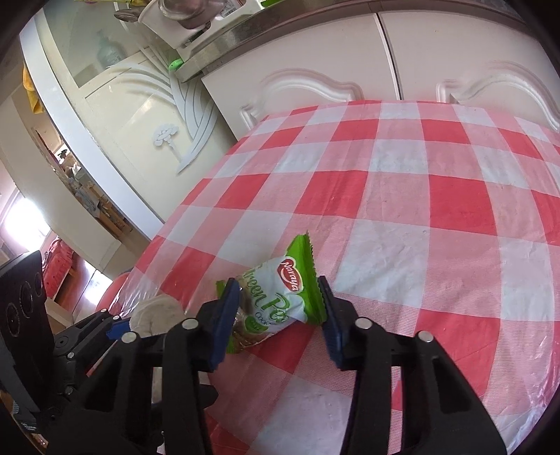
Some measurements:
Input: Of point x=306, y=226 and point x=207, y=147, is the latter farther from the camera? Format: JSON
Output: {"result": true}
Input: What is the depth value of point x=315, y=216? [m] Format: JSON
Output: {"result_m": 0.170}
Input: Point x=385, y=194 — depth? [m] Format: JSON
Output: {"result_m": 0.152}
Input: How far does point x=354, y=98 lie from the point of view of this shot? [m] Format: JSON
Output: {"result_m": 0.292}
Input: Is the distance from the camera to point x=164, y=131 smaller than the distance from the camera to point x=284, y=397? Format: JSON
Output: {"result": false}
